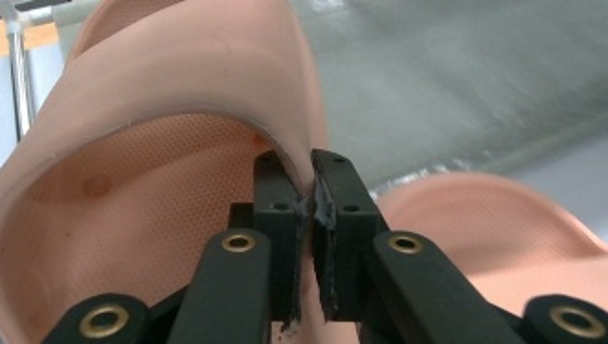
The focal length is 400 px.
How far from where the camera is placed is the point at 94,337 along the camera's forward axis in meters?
0.05

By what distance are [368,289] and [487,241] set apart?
11.3 centimetres

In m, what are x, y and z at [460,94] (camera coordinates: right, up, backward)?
(0.096, 0.047, -0.256)

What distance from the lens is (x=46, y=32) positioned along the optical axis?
0.920ft

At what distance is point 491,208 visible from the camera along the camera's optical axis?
17.0cm

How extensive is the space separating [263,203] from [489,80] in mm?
229

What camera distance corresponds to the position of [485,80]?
0.27 m

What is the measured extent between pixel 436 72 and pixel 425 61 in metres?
0.01

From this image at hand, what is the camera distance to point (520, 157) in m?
0.22

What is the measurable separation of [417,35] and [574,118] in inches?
4.40

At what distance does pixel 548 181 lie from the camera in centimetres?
22.1

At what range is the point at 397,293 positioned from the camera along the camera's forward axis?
65 mm

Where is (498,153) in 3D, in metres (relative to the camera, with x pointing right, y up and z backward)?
(0.106, 0.010, -0.227)

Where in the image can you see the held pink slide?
(151,135)

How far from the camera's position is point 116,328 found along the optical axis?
0.184 ft

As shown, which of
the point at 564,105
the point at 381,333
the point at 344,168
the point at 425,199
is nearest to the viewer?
the point at 381,333

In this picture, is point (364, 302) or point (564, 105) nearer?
point (364, 302)

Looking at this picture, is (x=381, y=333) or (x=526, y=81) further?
(x=526, y=81)
